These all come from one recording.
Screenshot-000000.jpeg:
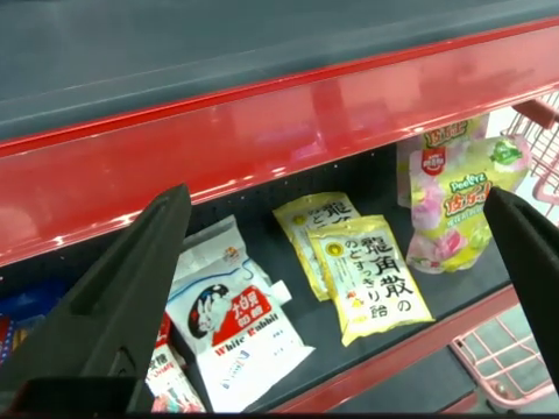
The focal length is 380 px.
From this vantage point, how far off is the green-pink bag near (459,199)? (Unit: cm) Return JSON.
{"answer_cm": 49.4}

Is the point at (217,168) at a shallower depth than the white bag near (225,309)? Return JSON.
{"answer": true}

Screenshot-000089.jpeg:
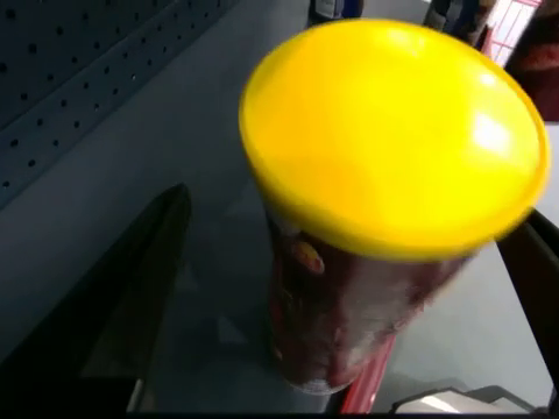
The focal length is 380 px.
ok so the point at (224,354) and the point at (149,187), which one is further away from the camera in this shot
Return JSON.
{"answer": "point at (149,187)"}

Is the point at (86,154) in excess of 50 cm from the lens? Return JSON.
{"answer": false}

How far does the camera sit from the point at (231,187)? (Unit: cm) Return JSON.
{"answer_cm": 33.3}

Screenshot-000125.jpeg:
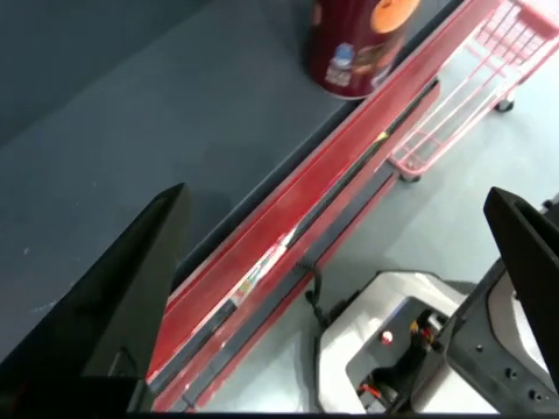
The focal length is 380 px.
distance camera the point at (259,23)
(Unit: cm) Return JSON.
{"answer_cm": 30.5}

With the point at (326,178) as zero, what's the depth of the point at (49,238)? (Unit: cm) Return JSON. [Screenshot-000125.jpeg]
{"answer_cm": -5.0}

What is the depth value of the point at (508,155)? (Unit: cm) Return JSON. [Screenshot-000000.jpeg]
{"answer_cm": 48.2}

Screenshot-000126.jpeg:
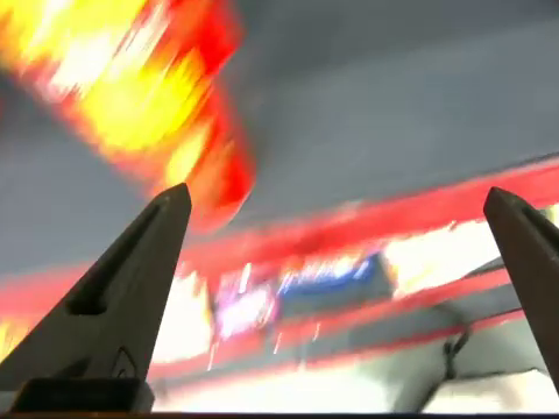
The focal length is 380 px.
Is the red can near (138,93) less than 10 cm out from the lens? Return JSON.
{"answer": false}

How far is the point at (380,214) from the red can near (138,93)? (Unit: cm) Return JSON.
{"answer_cm": 18.3}

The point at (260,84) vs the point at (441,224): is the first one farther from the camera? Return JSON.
{"answer": true}

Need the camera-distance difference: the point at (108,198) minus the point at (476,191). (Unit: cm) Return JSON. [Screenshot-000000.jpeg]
{"answer_cm": -34.2}

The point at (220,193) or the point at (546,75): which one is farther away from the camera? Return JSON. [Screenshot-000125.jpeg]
{"answer": "point at (546,75)"}

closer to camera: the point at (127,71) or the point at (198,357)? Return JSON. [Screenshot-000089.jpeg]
{"answer": "point at (198,357)"}

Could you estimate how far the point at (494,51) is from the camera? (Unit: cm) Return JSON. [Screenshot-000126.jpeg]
{"answer_cm": 33.1}

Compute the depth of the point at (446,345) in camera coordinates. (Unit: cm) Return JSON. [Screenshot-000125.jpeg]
{"answer_cm": 34.1}

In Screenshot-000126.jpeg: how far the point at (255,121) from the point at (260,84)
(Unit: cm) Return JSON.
{"answer_cm": 4.3}

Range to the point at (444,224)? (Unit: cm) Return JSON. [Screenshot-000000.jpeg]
{"answer_cm": 50.6}

